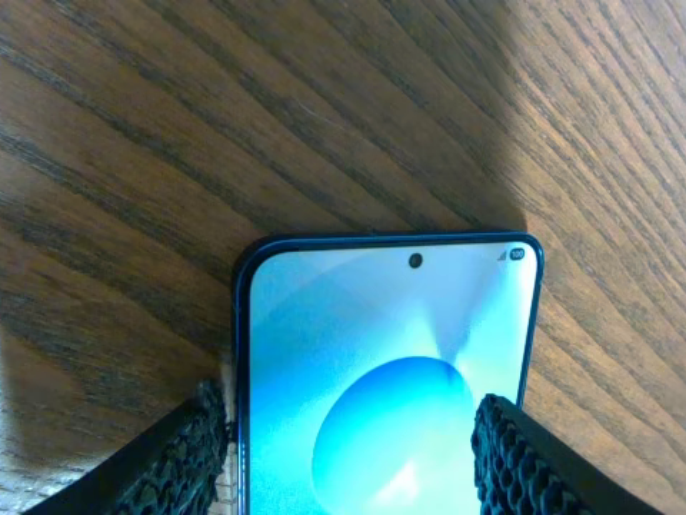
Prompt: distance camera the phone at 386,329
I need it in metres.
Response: 0.102

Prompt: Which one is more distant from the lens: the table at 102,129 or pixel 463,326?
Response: pixel 463,326

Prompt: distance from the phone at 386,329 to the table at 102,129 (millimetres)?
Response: 67

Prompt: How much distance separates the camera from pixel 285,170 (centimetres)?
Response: 9.3

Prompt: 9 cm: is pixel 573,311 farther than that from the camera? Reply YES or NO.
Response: YES.

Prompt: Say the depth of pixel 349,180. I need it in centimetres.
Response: 10.0

